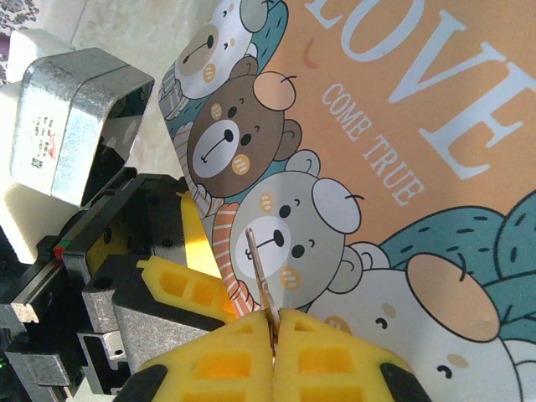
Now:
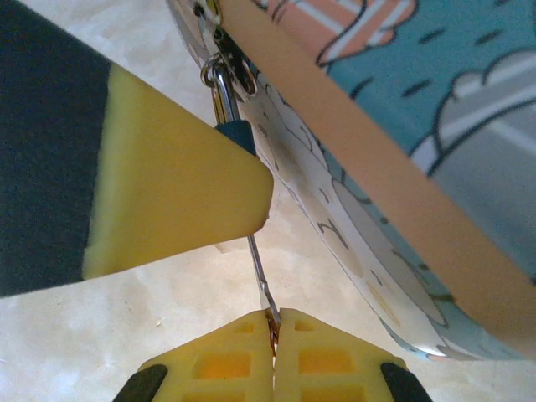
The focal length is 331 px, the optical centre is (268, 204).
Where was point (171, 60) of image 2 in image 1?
hidden
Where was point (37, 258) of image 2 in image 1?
out of view
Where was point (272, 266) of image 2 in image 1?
hidden
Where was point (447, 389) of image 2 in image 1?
out of view
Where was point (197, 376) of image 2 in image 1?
on the gripper
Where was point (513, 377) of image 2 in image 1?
out of view
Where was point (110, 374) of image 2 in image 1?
out of view
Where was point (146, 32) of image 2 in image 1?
hidden
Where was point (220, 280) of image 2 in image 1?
hidden
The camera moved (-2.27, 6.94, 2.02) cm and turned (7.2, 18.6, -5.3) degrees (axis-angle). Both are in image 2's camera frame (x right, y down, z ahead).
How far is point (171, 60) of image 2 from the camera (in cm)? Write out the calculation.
Match in image 1: hidden, so can't triangulate
Depth ≈ 18.9 cm
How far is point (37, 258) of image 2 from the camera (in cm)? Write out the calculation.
Match in image 1: out of view, so can't triangulate
Depth ≈ 5.0 cm
